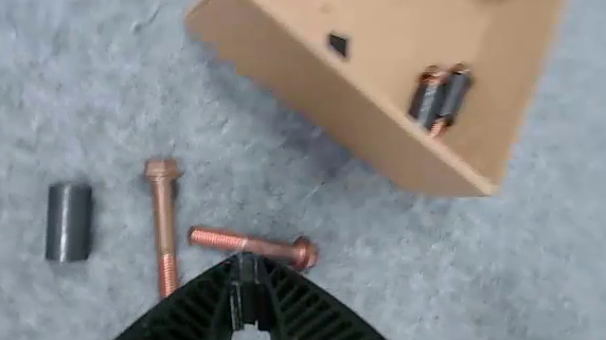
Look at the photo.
the loose black sleeve depth - 21 centimetres
longest side of the loose black sleeve - 3 centimetres
estimated depth of the slanted bolt - 23 centimetres
